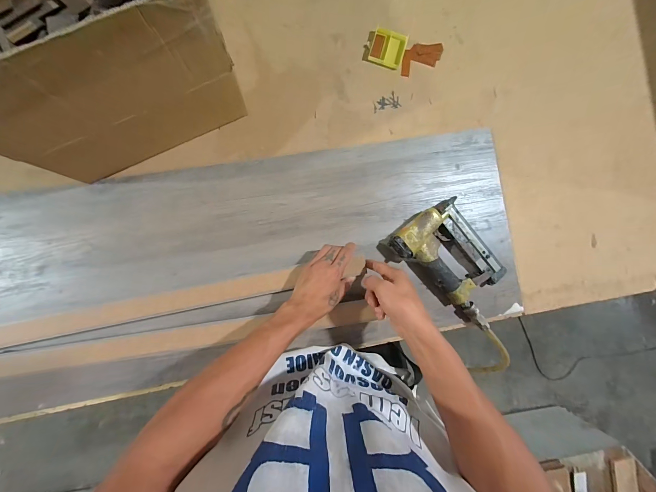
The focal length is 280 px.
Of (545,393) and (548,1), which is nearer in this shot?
(548,1)

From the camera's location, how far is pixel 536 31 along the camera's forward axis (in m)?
0.578

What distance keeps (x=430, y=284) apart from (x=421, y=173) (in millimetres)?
217

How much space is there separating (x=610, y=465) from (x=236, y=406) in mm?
1769

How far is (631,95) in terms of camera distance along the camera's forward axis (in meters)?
0.605

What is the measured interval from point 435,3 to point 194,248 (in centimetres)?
67.4

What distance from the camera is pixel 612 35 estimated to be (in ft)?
1.958

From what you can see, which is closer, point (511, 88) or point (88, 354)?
point (88, 354)

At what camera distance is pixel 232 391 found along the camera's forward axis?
0.338 meters

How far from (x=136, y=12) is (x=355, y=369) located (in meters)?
0.516

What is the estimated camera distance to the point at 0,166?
472 mm

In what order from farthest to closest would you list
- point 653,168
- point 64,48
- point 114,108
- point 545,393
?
point 545,393
point 653,168
point 114,108
point 64,48

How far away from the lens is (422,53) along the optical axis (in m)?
0.557

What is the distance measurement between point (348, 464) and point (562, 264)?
1.927 feet

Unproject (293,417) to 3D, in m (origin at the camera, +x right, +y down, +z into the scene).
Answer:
(-0.037, 0.181, 0.293)

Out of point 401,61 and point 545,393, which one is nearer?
point 401,61

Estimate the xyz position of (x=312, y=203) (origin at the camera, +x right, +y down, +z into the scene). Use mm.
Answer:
(-30, -82, 524)

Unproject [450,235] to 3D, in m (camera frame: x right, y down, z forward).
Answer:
(0.226, -0.019, 0.511)

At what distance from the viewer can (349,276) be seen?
1.653 feet

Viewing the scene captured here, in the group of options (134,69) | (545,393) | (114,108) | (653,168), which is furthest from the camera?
(545,393)

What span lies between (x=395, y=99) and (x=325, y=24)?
202 millimetres

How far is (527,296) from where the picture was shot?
55.7 centimetres

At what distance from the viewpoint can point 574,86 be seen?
59.5 cm
